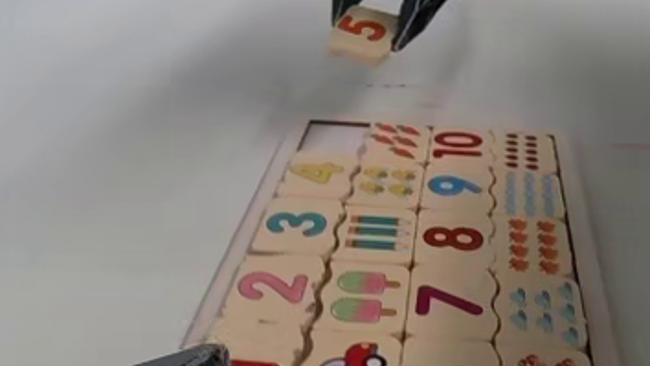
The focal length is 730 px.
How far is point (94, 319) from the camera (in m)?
0.227
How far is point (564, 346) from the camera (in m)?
0.222
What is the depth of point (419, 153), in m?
0.316
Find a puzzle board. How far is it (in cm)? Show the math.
Pixel: (408, 309)
Endpoints: (213, 281), (608, 312)
Apparent size = √((608 − 213)² + (312 − 281)²) = 396 px
Actual size ≈ 13.2 cm
Distance = focal length × actual size ÷ apparent size = 730 × 13.2 ÷ 396 = 24.3 cm
